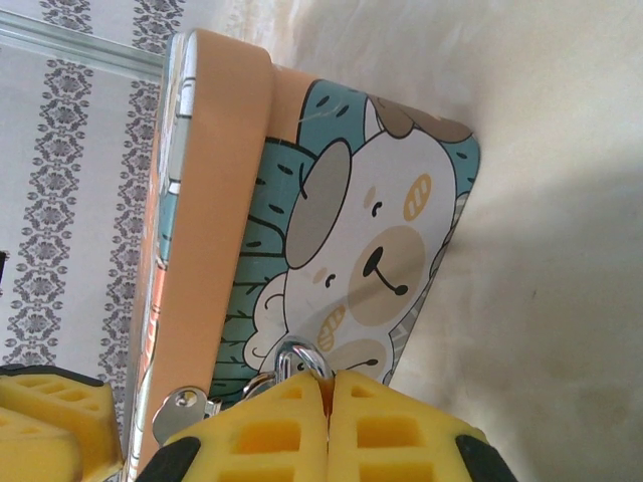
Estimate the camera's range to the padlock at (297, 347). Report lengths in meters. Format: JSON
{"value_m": 0.098}
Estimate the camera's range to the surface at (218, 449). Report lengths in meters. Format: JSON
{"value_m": 0.061}
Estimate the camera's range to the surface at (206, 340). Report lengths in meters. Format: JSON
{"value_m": 0.090}
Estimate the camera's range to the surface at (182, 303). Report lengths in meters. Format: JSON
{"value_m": 0.084}
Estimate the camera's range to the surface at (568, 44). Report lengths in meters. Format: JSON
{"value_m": 0.083}
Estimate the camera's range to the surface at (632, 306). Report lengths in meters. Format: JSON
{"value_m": 0.068}
